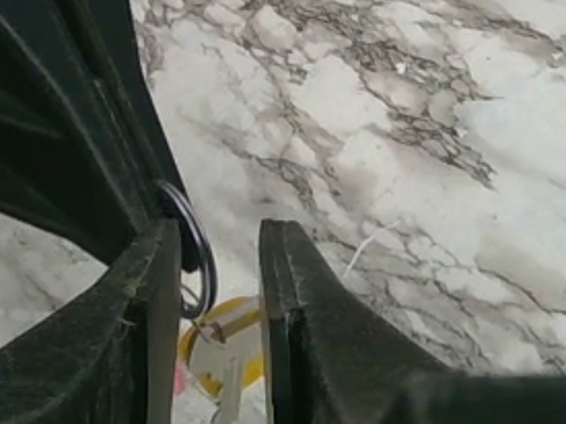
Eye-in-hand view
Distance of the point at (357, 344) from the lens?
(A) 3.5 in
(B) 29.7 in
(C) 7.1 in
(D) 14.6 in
(A) 3.5 in
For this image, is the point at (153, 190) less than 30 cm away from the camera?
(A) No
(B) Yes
(B) Yes
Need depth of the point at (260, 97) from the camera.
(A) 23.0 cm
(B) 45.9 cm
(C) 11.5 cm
(B) 45.9 cm
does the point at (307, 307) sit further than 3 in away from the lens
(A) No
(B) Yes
(B) Yes
